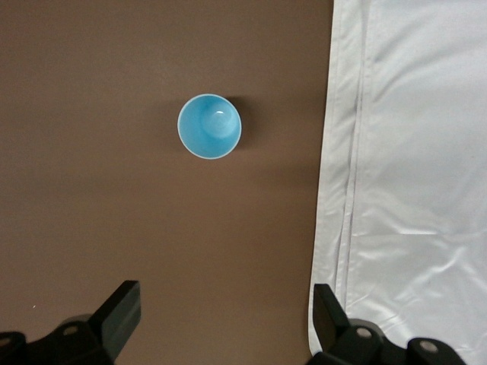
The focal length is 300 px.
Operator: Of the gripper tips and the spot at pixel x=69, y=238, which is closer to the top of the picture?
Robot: the spot at pixel x=69, y=238
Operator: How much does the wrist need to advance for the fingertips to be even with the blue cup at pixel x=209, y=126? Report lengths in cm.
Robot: 27.8 cm
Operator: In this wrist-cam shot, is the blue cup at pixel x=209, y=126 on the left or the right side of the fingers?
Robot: left
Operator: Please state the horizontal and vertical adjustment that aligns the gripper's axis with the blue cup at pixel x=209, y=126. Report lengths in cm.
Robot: left by 4.3 cm and up by 12.5 cm
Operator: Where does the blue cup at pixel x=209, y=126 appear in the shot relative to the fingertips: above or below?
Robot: above
